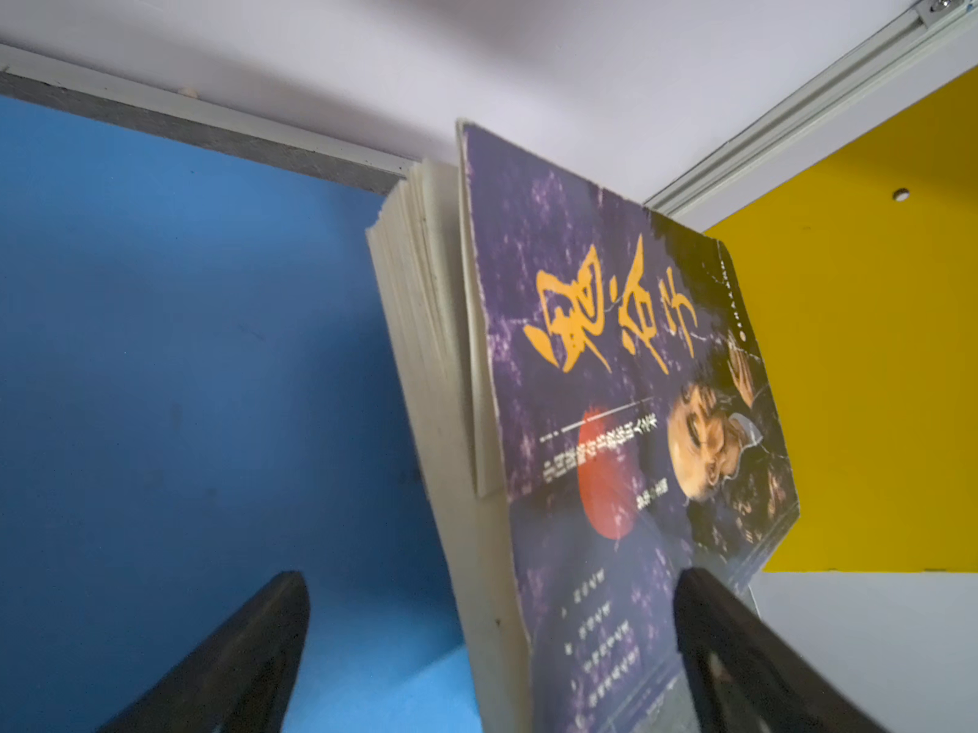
**Question:** How far must the jaws travel forward to reach the level of the dark purple book located at 620,380 in inches?
**Answer:** Along the gripper's pointing direction, the dark purple book located at 620,380 lies ahead of the fingertips by 2.0 inches.

**Question:** The dark purple book located at 620,380, left of the hand or right of it?
**Answer:** The side of the gripper that the dark purple book located at 620,380 is on is the right.

**Question:** Please report the up or down distance, in the wrist camera image, between the gripper's pointing line and the dark purple book located at 620,380. [inches]
**Answer:** On the wrist cam picture, the dark purple book located at 620,380 is away from where the fingers aim, vertically, by 1.0 inches up.

